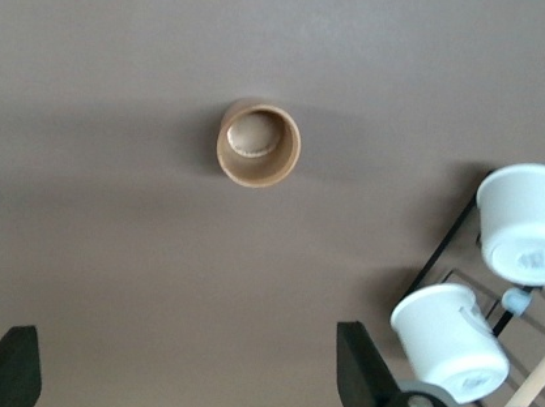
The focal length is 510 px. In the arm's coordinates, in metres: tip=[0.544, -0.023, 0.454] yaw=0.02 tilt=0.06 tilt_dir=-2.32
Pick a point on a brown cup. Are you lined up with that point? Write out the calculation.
Brown cup: pixel (260, 144)
Where the gripper would land: (225, 143)
Gap right in the image: about 0.040 m
Gap up in the image: about -0.007 m
Image right, in the arm's axes = (cos(yaw), sin(yaw)) = (cos(0.02), sin(0.02)) = (1.000, 0.020)
Image up, in the arm's axes = (-sin(yaw), cos(yaw)) = (-0.020, 1.000)
Move = gap right * image right + gap up * image up = 0.040 * (1.000, 0.020) + (-0.007) * (-0.020, 1.000) = (0.040, -0.006) m
Target = tip + move = (0.544, -0.023) + (0.040, -0.006) = (0.584, -0.029) m
Distance to move = sqrt(0.040^2 + (-0.006)^2) = 0.040 m
Lined up (within 0.02 m)? 0.040 >= 0.02, so no
